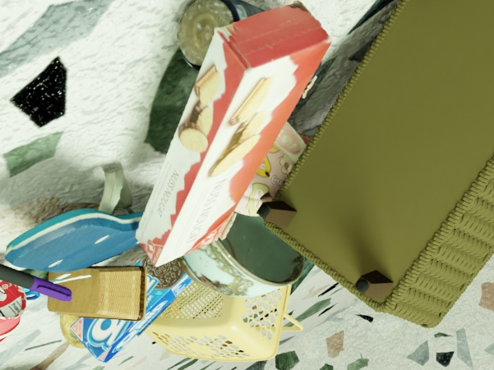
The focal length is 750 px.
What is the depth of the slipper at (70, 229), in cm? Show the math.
Opposite edges: (5, 259), (122, 170)
Real span parallel to the image plane ≈ 14.0 cm
Span in the image = √((122 − 5)² + (259 − 170)²) = 147 px
Distance from the camera = focal length × real span / span in the image = 750 × 14.0 / 147 = 71.4 cm
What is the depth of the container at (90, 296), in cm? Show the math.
Opposite edges: (47, 299), (144, 301)
Real span parallel to the image plane ≈ 11.0 cm
Span in the image = √((144 − 47)² + (301 − 299)²) = 97 px
Distance from the camera = focal length × real span / span in the image = 750 × 11.0 / 97 = 85.1 cm
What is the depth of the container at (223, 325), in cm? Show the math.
Opposite edges: (155, 319), (303, 327)
Real span parallel to the image plane ≈ 20.2 cm
Span in the image = √((303 − 155)² + (327 − 319)²) = 148 px
Distance from the camera = focal length × real span / span in the image = 750 × 20.2 / 148 = 102.4 cm
